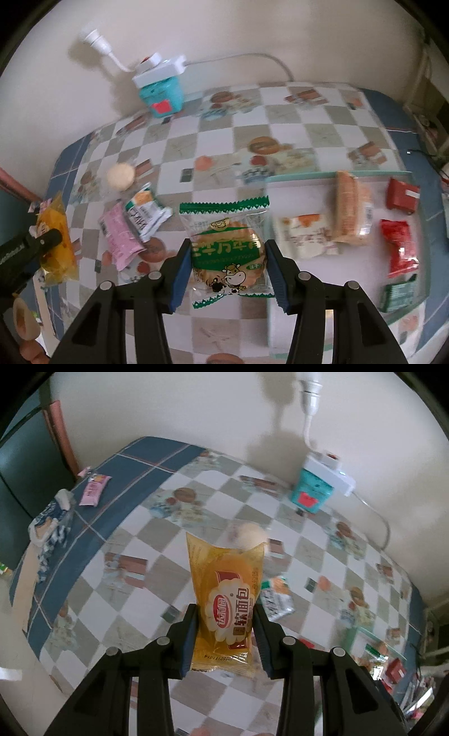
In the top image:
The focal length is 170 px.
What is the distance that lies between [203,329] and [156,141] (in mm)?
338

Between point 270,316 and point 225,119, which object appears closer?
point 270,316

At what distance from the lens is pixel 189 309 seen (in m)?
0.19

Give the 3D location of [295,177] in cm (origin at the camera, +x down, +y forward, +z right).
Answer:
(-2.5, 21.0, 8.7)

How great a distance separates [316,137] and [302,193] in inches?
4.55

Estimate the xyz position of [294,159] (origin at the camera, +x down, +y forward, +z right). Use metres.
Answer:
(-0.057, 0.245, 0.102)

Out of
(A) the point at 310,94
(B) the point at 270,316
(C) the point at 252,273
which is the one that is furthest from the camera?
(A) the point at 310,94

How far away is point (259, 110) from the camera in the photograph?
29.9cm

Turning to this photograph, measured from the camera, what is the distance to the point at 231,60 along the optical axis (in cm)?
28.8

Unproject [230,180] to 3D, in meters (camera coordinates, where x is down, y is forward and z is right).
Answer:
(-0.025, 0.250, 0.004)

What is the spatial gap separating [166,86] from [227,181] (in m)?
0.23

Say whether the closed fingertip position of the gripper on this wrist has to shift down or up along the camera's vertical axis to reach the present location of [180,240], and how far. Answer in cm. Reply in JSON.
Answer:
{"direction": "down", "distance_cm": 2.3}

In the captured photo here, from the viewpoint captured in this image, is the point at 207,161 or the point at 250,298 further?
the point at 207,161

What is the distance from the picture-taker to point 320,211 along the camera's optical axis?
20.6 cm

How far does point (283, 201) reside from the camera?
220 mm

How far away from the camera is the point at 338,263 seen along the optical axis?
0.18 m

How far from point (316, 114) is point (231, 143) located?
0.18 meters

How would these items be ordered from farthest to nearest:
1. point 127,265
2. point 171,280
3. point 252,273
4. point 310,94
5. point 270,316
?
point 310,94, point 127,265, point 270,316, point 252,273, point 171,280

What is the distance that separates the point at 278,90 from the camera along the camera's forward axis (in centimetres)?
31.4

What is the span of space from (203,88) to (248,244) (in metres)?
0.39

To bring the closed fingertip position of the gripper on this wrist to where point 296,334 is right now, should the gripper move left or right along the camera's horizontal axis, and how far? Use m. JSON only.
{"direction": "right", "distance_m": 0.023}

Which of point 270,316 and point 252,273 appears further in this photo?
point 270,316

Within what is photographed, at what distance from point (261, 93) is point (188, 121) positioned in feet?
0.55

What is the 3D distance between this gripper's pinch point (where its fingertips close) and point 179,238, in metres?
0.12

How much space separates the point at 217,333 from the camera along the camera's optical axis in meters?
0.17

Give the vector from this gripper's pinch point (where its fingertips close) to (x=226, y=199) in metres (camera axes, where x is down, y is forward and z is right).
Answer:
(-0.034, 0.110, -0.002)

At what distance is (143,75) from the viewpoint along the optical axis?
24.6 centimetres
